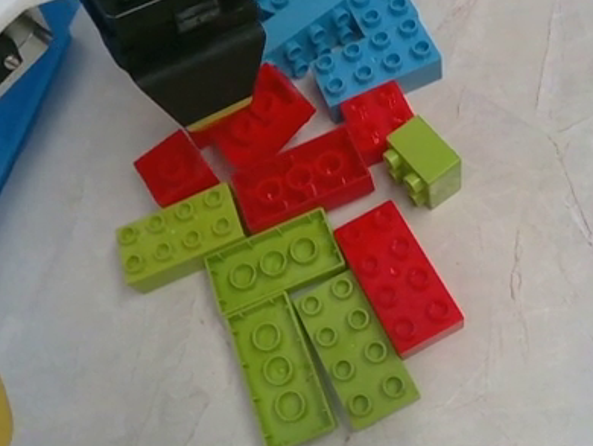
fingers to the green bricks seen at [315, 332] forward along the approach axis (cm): 14.4
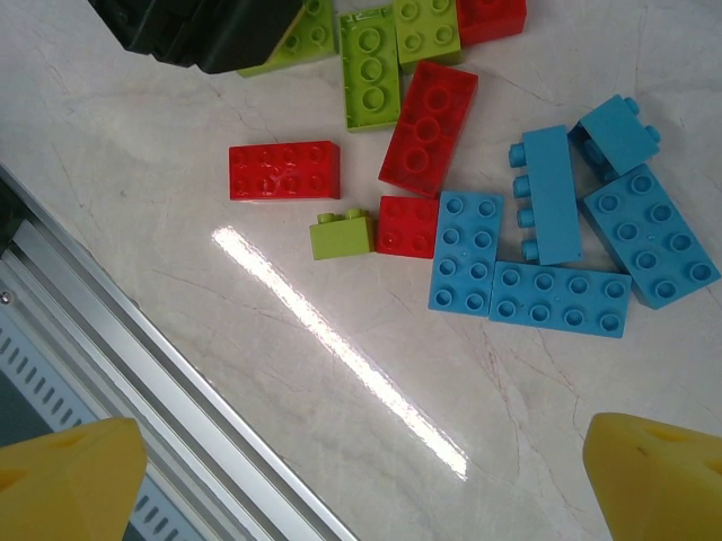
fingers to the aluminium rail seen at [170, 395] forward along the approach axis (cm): 17.1
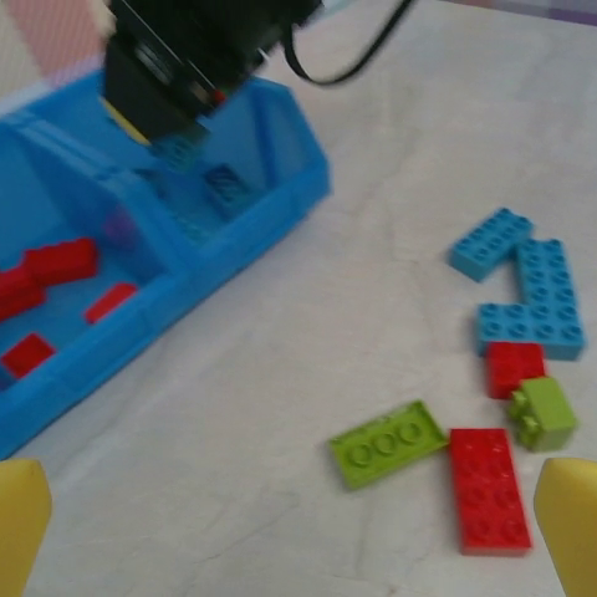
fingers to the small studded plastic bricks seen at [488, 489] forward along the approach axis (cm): 11.8
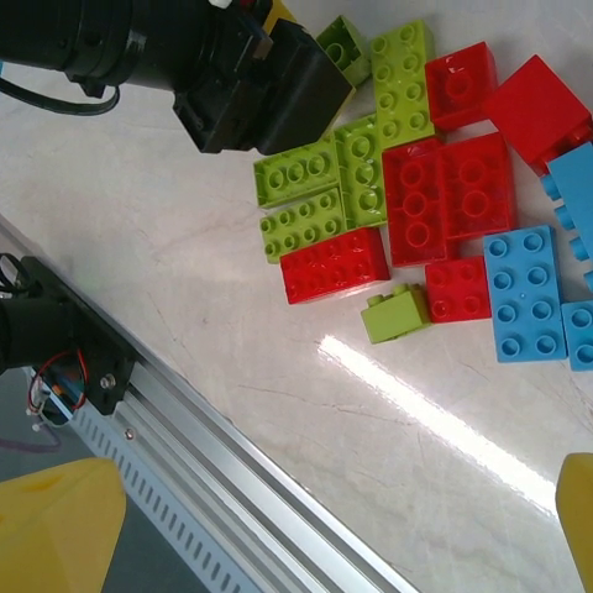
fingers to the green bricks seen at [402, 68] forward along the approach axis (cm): 22.1
